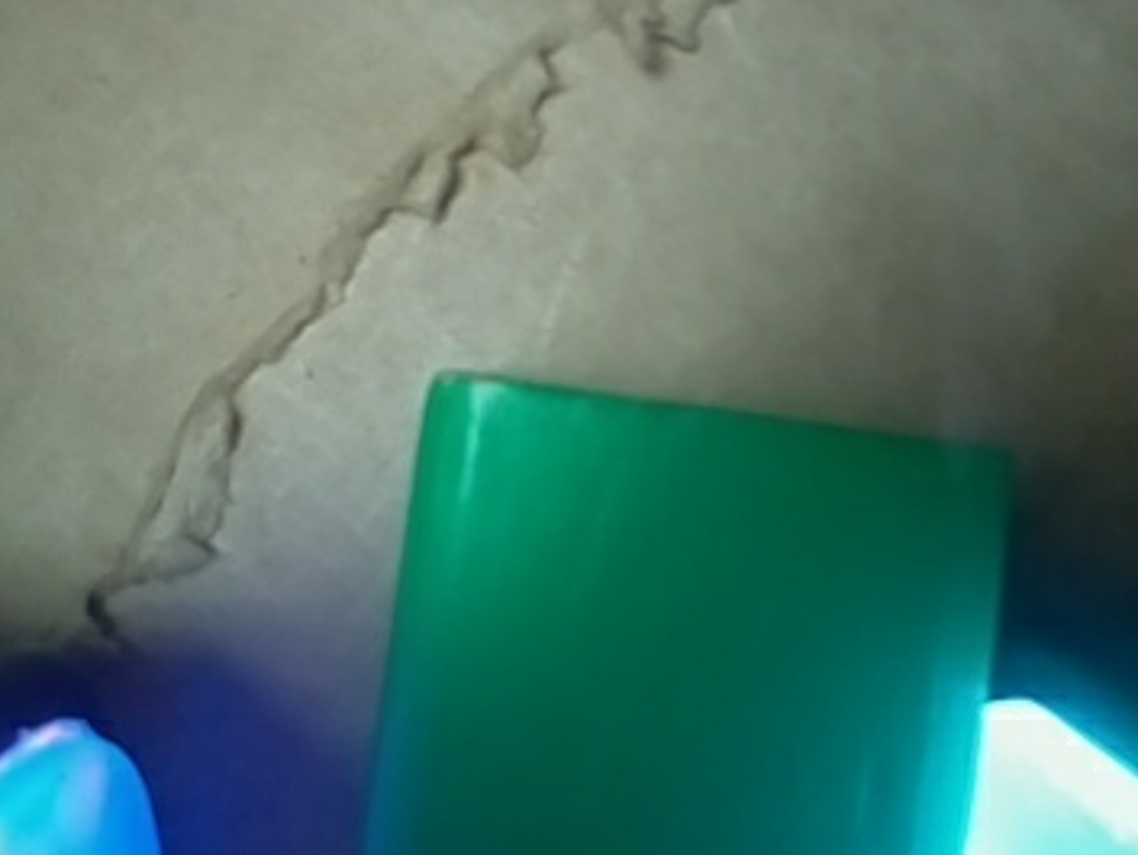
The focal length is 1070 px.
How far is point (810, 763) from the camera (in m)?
0.051
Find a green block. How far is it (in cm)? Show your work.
Pixel: (697, 637)
Edge pixels: (381, 738), (966, 817)
Apparent span = √((966 − 381)² + (817 − 738)²) = 590 px
Physical span ≈ 2.9 cm
Distance from the camera = focal length × physical span / apparent span = 1070 × 2.9 / 590 = 5.3 cm
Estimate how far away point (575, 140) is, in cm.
7.0
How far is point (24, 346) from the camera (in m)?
0.075
